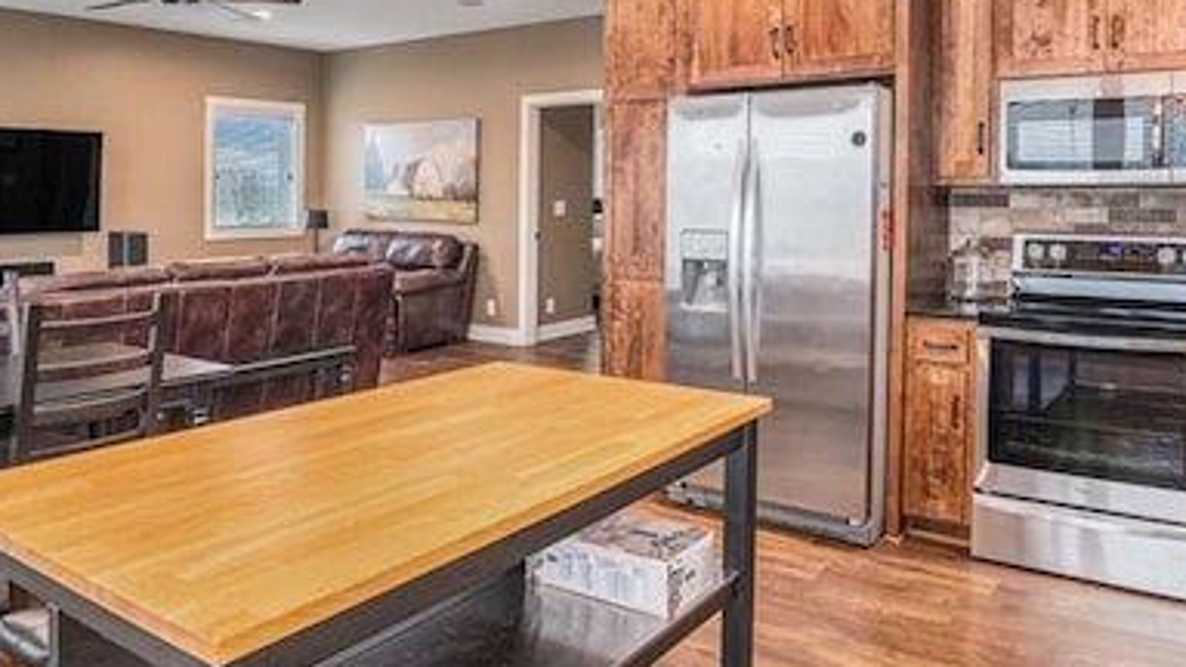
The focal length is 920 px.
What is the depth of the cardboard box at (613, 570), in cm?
187.0
